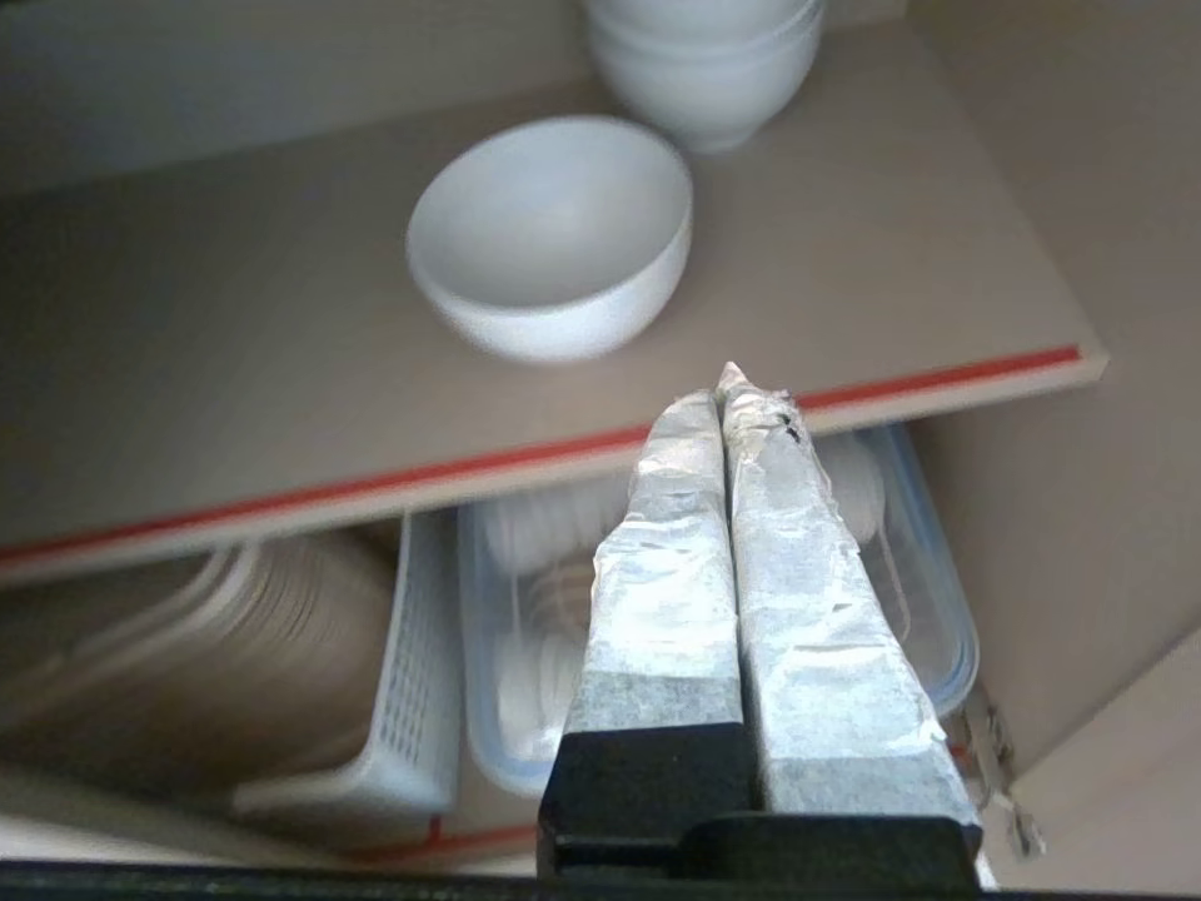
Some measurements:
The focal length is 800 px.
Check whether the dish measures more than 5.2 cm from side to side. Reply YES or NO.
YES

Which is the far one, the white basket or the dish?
white basket

